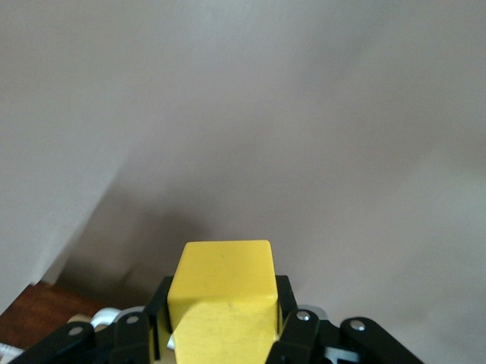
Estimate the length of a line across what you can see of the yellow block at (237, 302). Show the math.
Real span ≈ 4.6 cm
Endpoints: (169, 304), (277, 301)
Apparent span = √((277 − 169)² + (304 − 301)²) = 108 px
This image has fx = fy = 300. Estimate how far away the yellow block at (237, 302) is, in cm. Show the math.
Depth = focal length × real span ÷ apparent span = 300 × 4.6 ÷ 108 = 12.8 cm
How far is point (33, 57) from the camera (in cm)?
33.7
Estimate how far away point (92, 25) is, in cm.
33.1
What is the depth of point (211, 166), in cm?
40.6
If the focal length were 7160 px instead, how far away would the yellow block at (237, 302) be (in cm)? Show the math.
Depth = focal length × real span ÷ apparent span = 7160 × 4.6 ÷ 108 = 305.0 cm
